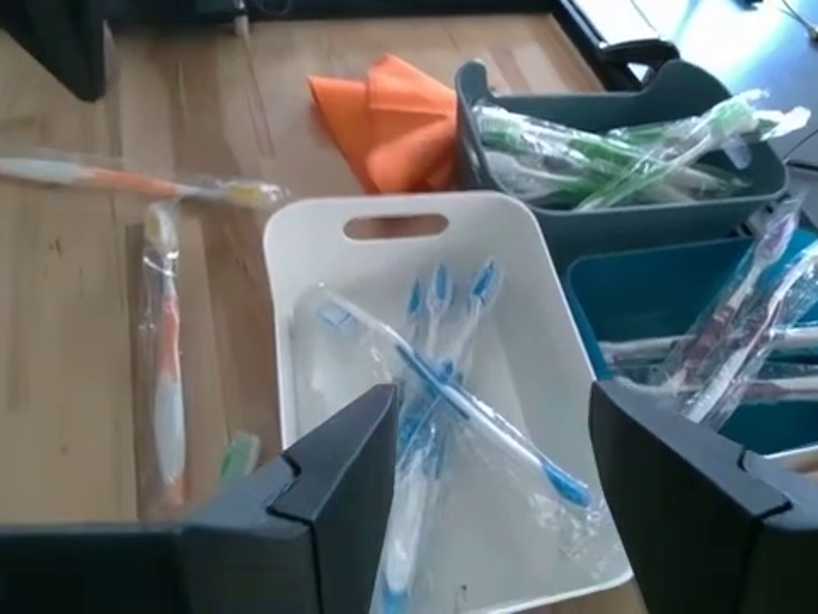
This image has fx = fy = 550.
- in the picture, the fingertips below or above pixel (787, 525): above
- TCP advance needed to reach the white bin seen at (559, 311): 150 mm
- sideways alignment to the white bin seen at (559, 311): 41 mm to the right
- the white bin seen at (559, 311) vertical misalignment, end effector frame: 39 mm down
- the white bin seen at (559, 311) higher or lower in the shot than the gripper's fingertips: higher
